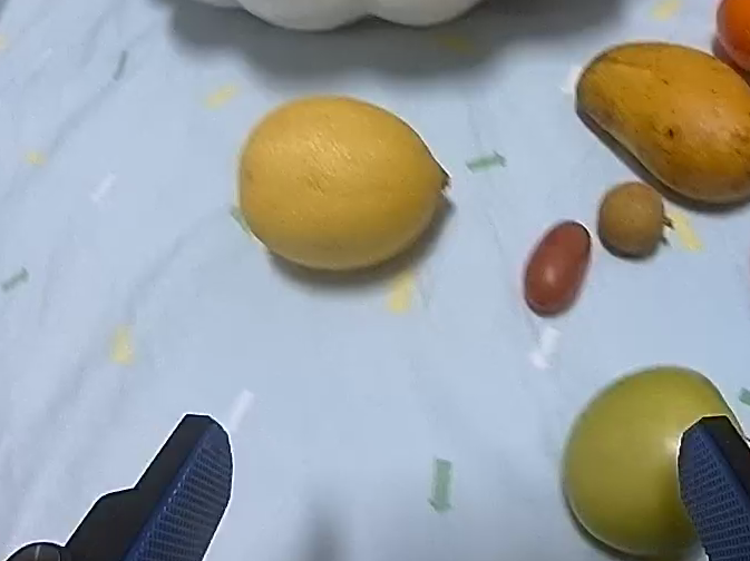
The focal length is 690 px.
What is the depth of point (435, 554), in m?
0.17
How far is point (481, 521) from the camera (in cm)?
17.6
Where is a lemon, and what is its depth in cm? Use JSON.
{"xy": [339, 181], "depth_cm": 18.9}
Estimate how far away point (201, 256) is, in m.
0.23
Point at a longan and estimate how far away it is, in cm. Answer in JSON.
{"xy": [631, 217], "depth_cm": 20.6}
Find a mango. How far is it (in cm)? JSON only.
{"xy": [677, 121], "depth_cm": 20.6}
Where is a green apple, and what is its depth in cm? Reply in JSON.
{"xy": [631, 462], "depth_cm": 14.4}
